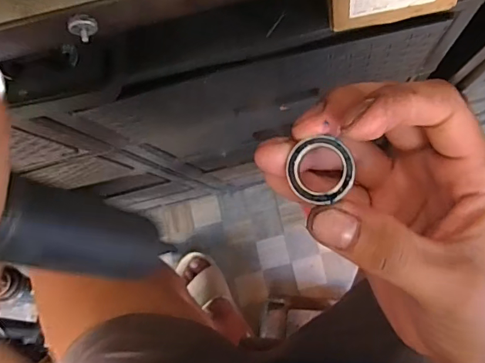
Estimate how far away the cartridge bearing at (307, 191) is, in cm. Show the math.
Opposite edges: (320, 134), (320, 206)
Real span ~ 2.7 cm
Span in the image = 206 - 134 = 72 px
Focal length ~ 450 px
Distance from the camera = focal length * real span / span in the image = 450 * 2.7 / 72 = 16.9 cm
